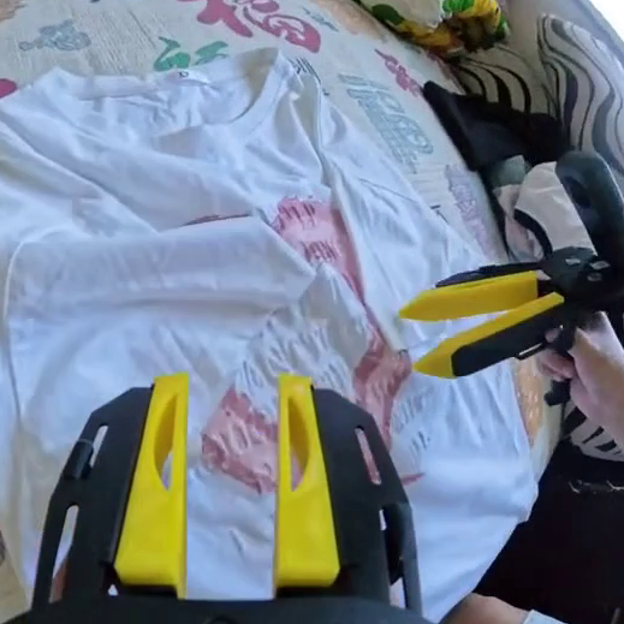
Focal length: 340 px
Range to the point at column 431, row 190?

395 millimetres

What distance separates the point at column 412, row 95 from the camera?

482 millimetres

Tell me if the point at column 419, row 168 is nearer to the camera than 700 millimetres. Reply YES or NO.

YES

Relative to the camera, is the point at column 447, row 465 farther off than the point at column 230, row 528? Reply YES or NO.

YES

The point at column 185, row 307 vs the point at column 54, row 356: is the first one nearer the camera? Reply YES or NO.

NO

